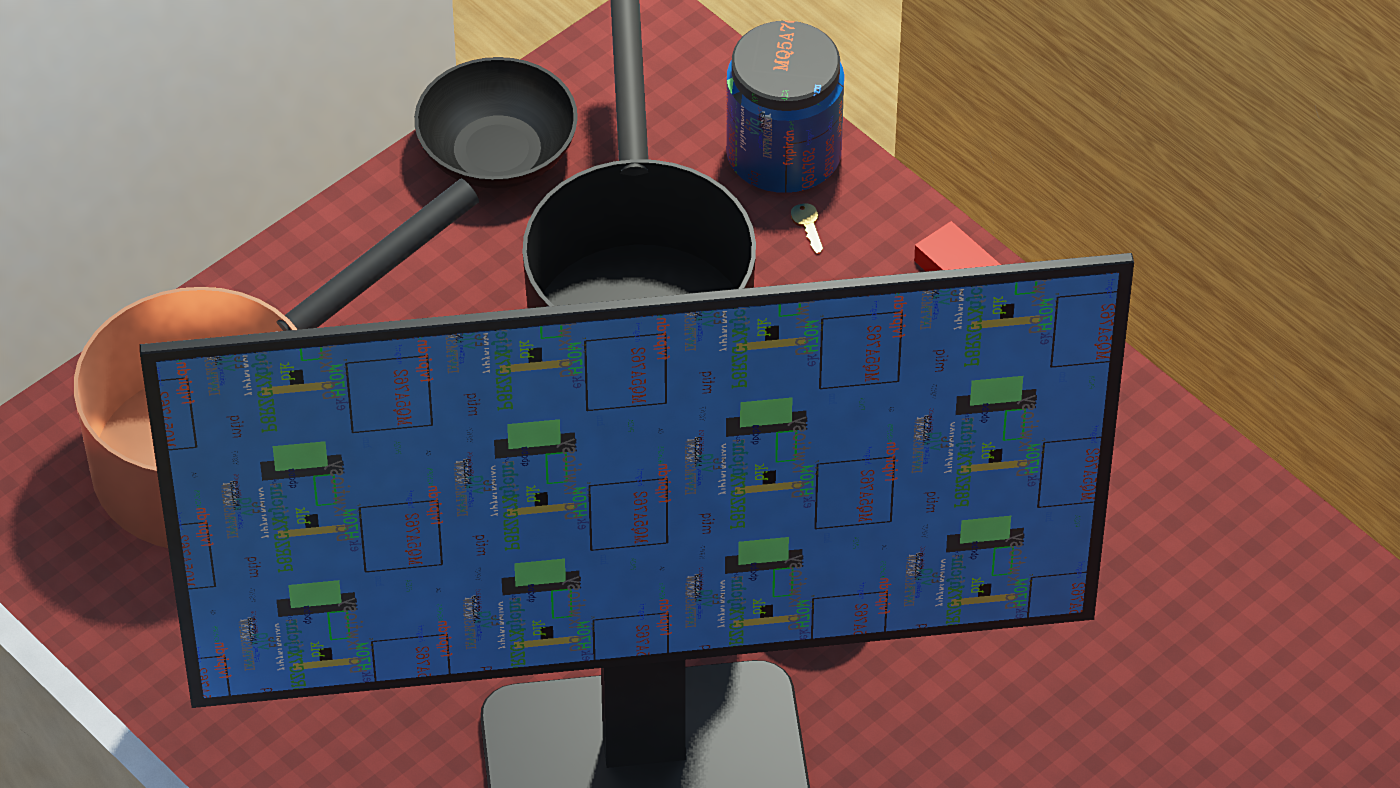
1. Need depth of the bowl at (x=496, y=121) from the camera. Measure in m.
3.66 metres
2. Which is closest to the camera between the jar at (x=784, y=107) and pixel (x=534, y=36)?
the jar at (x=784, y=107)
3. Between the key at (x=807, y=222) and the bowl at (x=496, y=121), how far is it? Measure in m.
0.26 metres
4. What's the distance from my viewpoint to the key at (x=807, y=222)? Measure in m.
3.60 metres
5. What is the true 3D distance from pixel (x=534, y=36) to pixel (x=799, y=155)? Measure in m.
1.02 metres
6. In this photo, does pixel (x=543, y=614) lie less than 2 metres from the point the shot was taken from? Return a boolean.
false
